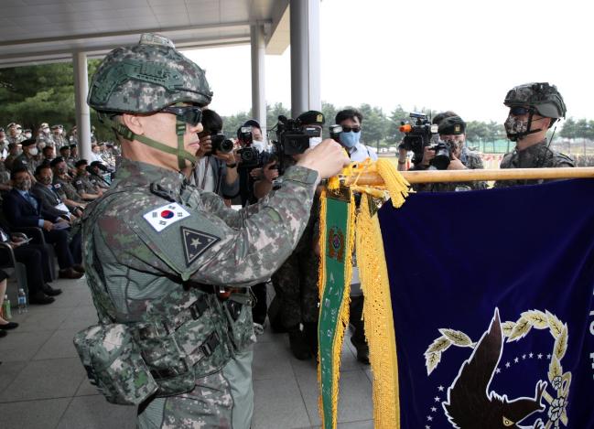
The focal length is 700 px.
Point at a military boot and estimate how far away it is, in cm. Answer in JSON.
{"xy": [311, 337], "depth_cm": 396.3}
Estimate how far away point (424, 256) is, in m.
2.193
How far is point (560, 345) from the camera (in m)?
2.354
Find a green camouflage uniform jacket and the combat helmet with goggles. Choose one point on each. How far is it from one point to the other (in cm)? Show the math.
Green camouflage uniform jacket: pixel (187, 254), depth ~ 168.6 cm
Combat helmet with goggles: pixel (150, 90), depth ~ 185.4 cm
Gap in the image plane ~ 44.5 cm
Depth gap = 185.4 - 168.6 = 16.8 cm
Straight-line distance = sqrt(gap in the image plane**2 + depth gap**2) = sqrt(44.5**2 + 16.8**2) = 47.6 cm
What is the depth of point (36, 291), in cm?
546.6
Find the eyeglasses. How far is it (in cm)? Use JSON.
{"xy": [186, 113], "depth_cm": 189.8}
